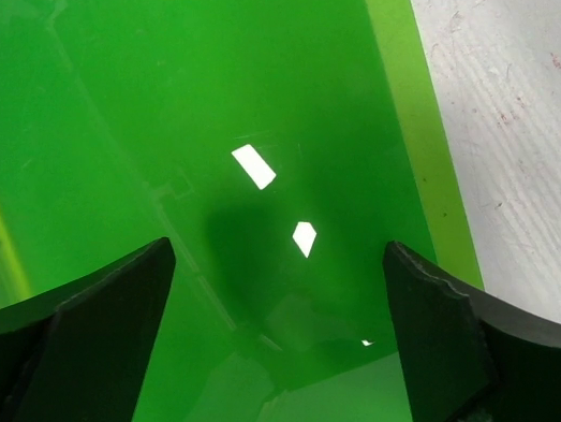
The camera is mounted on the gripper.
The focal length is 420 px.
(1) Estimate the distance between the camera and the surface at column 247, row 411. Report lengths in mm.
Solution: 180
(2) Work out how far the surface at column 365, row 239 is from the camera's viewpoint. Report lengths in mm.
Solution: 151
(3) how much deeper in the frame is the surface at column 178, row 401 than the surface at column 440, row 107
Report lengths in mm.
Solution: 54
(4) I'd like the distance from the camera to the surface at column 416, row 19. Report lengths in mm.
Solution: 132
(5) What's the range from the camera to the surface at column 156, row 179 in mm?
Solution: 173
